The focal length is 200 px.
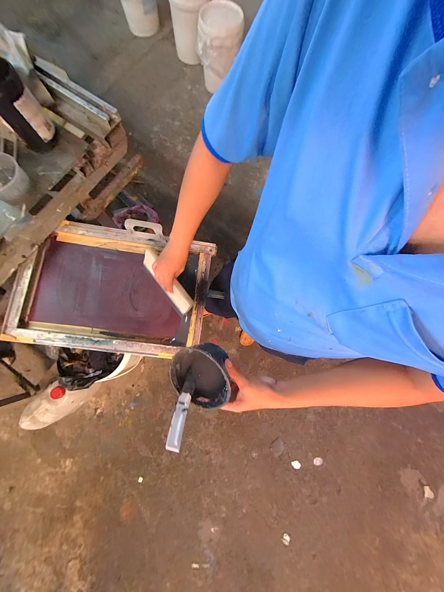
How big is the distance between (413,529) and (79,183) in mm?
2215

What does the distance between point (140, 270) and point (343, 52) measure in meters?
0.657

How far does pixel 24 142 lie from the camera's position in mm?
554

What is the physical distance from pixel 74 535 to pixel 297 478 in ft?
3.900

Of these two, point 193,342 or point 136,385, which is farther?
point 136,385

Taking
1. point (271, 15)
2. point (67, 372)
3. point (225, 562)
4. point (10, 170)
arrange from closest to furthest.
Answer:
point (271, 15)
point (10, 170)
point (67, 372)
point (225, 562)

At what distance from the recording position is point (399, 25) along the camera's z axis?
11.6 centimetres

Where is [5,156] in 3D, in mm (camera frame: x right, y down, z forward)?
(-553, -357, 520)

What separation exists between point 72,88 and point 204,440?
1606 millimetres

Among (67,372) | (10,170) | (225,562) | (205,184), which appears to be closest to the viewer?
(205,184)

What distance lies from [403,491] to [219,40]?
2956 millimetres

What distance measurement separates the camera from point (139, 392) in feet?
3.994

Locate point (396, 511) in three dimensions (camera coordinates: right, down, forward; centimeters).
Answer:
(94.7, 117.2, 110.5)

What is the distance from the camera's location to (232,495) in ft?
3.714

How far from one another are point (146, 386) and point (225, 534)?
0.878m

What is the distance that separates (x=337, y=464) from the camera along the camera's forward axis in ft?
3.837

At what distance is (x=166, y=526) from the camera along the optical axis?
108.5 cm

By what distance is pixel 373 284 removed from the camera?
195 mm

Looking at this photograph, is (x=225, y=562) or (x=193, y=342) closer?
(x=193, y=342)

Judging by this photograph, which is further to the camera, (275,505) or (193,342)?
(275,505)

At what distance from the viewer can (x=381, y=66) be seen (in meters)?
0.127

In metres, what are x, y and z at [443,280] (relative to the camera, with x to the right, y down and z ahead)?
(0.152, -0.011, 0.139)

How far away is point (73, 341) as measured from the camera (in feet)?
1.991
